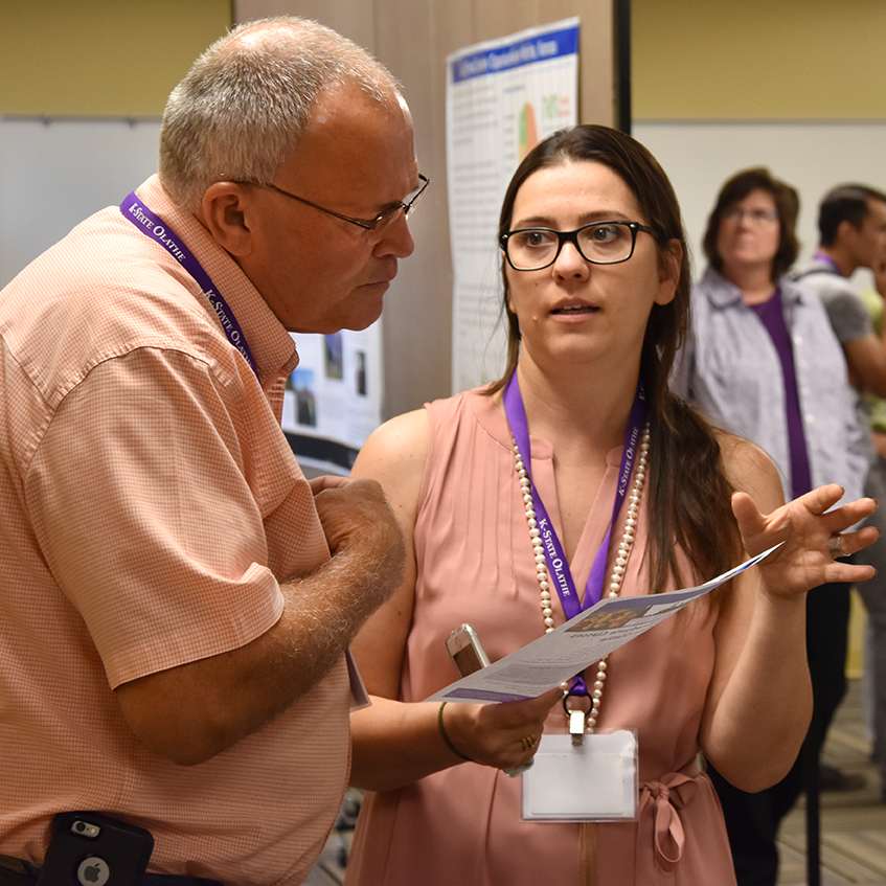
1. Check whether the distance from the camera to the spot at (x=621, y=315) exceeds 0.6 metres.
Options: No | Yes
Yes
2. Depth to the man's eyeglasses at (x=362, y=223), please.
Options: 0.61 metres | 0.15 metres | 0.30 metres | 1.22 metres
1.22 metres
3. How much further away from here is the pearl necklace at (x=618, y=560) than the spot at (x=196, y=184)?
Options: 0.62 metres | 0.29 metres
0.29 metres
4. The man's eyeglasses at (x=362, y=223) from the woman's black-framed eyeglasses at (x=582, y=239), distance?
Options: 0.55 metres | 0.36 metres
0.36 metres
